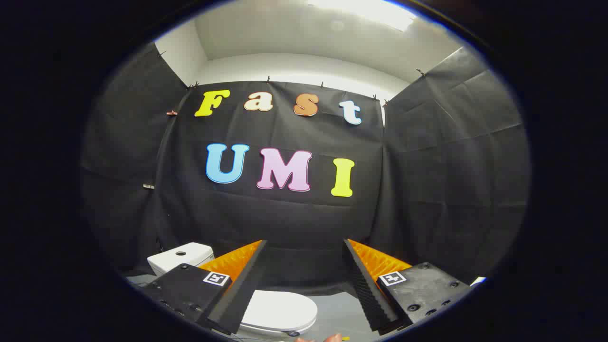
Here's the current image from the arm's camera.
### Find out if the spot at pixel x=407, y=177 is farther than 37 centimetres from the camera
yep

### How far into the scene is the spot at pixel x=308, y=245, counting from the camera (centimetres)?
98.2

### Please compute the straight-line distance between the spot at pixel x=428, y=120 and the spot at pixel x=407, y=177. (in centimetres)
46.1

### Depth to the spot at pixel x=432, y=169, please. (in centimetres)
67.6

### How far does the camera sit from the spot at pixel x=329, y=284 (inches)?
38.7

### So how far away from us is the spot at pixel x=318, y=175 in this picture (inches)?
42.2

